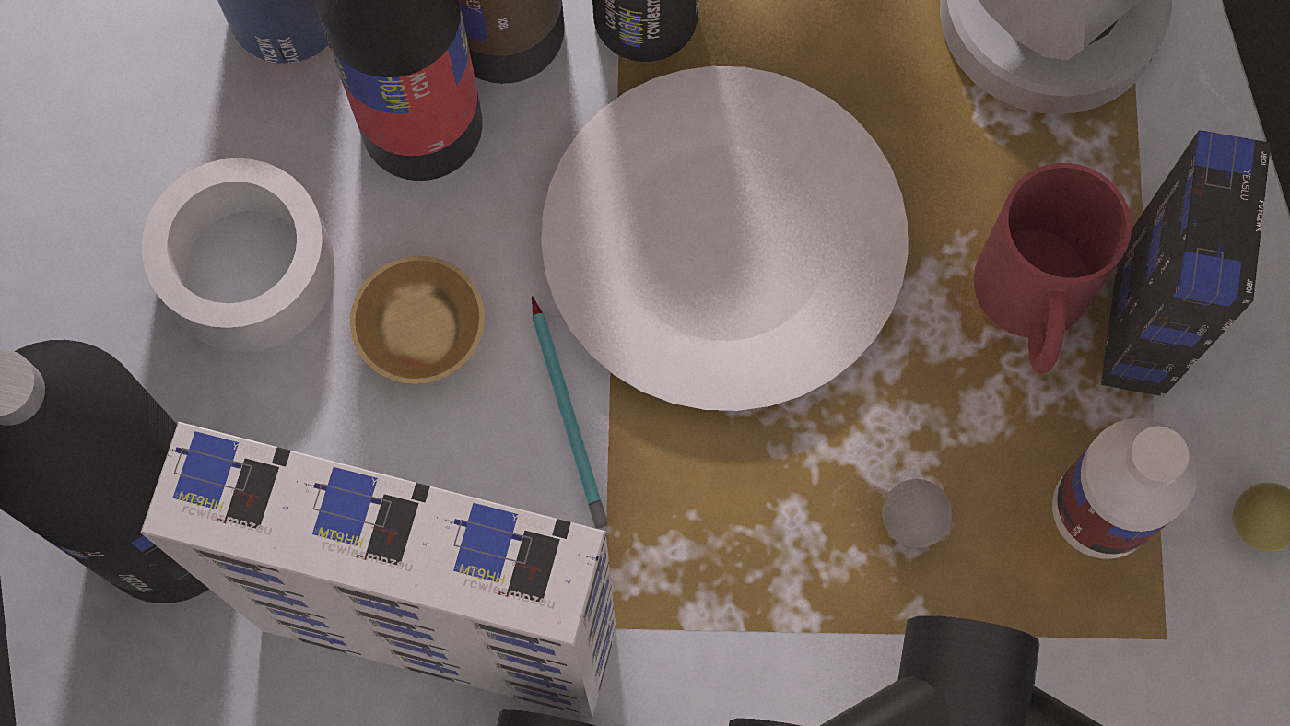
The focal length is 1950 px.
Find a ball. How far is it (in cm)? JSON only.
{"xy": [917, 513], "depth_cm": 110.4}
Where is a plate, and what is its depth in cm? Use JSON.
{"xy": [724, 238], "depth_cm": 118.9}
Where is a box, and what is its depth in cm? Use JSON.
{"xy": [390, 567], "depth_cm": 85.1}
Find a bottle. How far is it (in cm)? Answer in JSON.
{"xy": [87, 462], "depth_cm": 89.3}
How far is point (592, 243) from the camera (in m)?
1.18
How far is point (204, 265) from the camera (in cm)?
118.9
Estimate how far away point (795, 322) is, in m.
1.17
